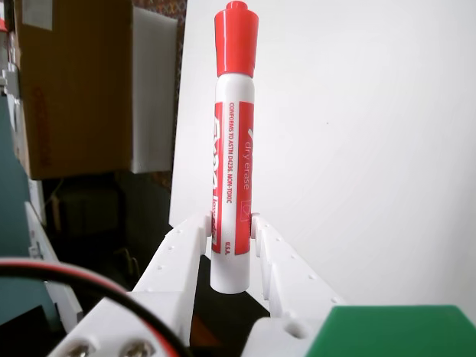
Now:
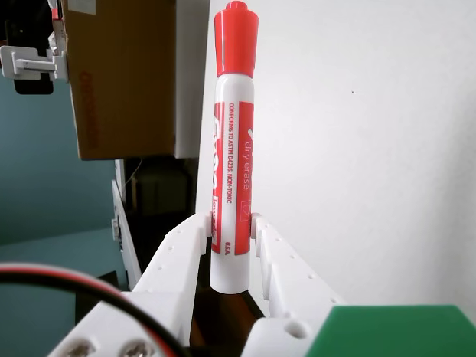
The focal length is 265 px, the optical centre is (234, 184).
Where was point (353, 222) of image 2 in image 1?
[330, 211]
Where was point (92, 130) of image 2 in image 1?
[45, 147]
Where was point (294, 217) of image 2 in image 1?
[280, 214]
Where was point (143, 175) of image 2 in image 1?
[66, 193]
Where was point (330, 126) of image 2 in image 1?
[309, 144]
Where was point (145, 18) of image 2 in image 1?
[102, 36]
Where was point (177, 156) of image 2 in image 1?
[134, 171]
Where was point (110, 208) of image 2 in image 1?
[26, 235]
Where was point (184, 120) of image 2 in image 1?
[142, 135]
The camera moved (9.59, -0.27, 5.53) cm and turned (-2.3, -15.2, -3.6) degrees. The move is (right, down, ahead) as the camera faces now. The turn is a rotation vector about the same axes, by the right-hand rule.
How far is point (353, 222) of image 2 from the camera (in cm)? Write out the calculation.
Match in image 1: (330, 211)
Lens distortion: small
Corrected for the turn = (330, 211) rotated by (2.3, 15.2, 3.6) degrees = (418, 213)
Shift in x = 418 - 353 = 65 px
Pixels from centre = 418 - 234 = 184 px
Depth = (focal length · move right - pixels from centre · move ahead) / shift = (265 · 9.59 - 184 · 5.53) / 65 = (2541.35 - 1017.52) / 65 = 1523.83 / 65 = 23.4 cm
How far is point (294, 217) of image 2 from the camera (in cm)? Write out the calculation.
Match in image 1: (280, 214)
Lens distortion: small
Corrected for the turn = (280, 214) rotated by (2.3, 15.2, 3.6) degrees = (356, 211)
Shift in x = 356 - 294 = 62 px
Pixels from centre = 356 - 234 = 122 px
Depth = (focal length · move right - pixels from centre · move ahead) / shift = (265 · 9.59 - 122 · 5.53) / 62 = (2541.35 - 674.66) / 62 = 1866.69 / 62 = 30.1 cm
